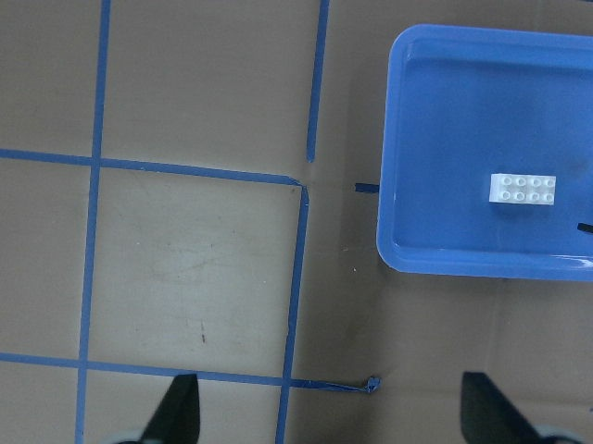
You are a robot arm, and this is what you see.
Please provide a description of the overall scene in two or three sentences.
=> The view looks down on a grey-beige surface marked with a grid of blue lines, some of which are broken or peeling. A blue tray at the upper right holds a white studded brick resembling a toy building block. Two dark, blurred shapes, likely the gripper's fingers, appear along the bottom edge.
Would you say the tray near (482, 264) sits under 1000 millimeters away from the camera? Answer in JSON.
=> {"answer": true}
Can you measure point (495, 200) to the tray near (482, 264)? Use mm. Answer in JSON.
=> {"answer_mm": 74}
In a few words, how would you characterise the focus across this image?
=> Mostly sharp, with blurred dark shapes at the bottom edge.
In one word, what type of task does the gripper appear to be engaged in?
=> Picking
